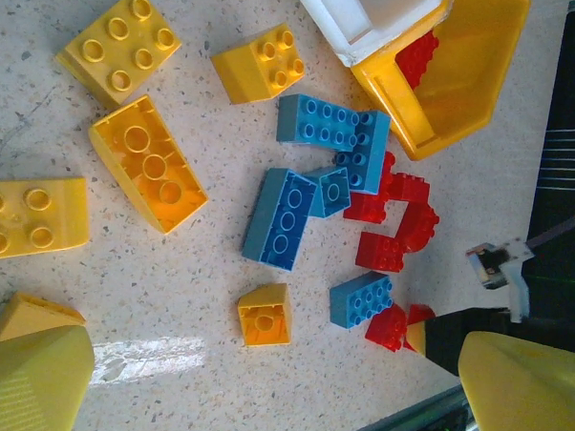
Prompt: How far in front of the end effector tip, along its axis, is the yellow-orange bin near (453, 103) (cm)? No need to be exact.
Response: That'd be 27 centimeters.

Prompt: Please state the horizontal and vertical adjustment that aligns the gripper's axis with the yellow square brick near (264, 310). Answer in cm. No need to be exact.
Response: It's 1 centimeter left and 10 centimeters down in the gripper's frame.

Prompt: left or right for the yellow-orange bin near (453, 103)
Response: Right for the yellow-orange bin near (453, 103).

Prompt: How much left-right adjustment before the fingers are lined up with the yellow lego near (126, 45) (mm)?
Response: 70 millimeters left, roughly.

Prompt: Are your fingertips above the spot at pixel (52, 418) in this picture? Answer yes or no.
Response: Yes.

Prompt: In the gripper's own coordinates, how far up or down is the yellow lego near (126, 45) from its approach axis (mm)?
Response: The up/down offset of the yellow lego near (126, 45) from the tool axis, in the gripper's frame, is 64 millimeters up.

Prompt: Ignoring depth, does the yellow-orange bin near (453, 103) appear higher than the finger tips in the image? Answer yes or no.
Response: Yes.

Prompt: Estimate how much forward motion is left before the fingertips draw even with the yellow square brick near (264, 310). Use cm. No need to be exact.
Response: Approx. 13 centimeters.

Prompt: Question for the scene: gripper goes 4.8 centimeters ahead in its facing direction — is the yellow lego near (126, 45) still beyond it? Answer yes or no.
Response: Yes

